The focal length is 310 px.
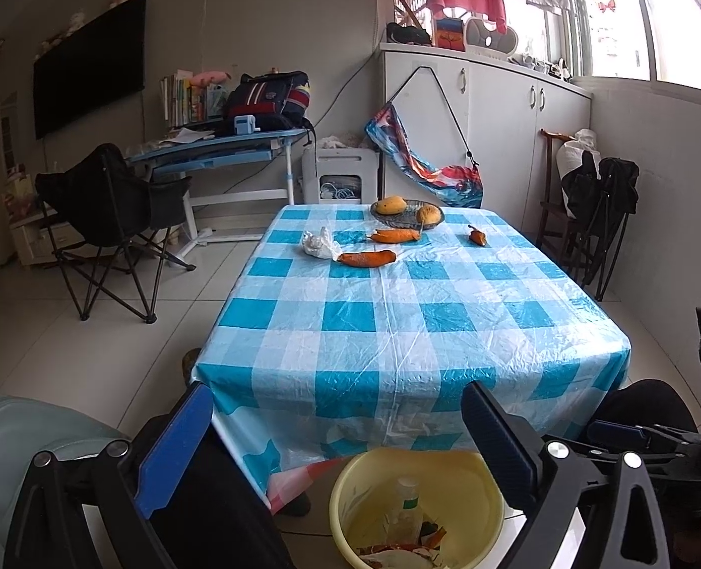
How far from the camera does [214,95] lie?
1269 mm

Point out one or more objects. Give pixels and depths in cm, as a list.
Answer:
- counter (418,323): 31.9 cm
- crumpled white tissue (317,244): 44.1 cm
- long orange peel strip (368,258): 42.0 cm

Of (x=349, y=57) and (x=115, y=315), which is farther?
(x=349, y=57)

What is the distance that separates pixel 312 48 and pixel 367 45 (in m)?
0.281

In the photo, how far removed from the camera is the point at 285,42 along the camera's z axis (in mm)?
1229

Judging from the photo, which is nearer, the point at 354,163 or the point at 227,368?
the point at 227,368

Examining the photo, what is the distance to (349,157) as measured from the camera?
4.420 ft

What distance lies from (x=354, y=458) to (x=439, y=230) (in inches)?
16.18

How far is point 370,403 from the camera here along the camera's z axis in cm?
25.5

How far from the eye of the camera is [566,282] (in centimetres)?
38.5

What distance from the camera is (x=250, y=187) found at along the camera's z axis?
5.174ft

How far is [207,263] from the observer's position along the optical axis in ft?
4.537

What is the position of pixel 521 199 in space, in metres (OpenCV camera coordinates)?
(0.912, -0.458, 1.430)

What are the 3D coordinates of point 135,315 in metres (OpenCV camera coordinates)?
(-0.842, 0.115, 1.009)

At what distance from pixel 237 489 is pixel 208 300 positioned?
100.6 centimetres

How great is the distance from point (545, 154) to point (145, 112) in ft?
7.393

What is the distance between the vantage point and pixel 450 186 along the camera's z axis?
4.424 feet

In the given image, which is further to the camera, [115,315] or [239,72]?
[239,72]
